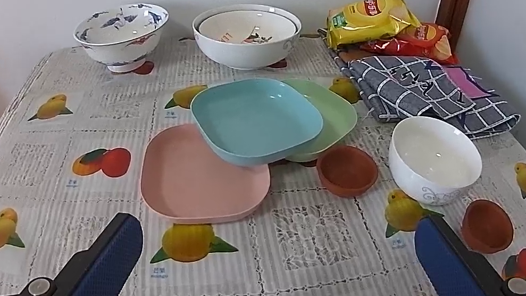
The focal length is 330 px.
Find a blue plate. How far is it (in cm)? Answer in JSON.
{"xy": [251, 121], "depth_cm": 40.8}
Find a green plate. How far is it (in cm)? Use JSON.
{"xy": [339, 114], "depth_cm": 46.2}
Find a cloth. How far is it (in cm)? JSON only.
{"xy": [398, 88], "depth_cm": 45.2}
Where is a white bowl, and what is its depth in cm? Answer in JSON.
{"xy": [434, 162], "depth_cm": 39.8}
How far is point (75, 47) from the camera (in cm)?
60.8
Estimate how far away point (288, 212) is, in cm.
34.9
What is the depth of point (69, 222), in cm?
30.1
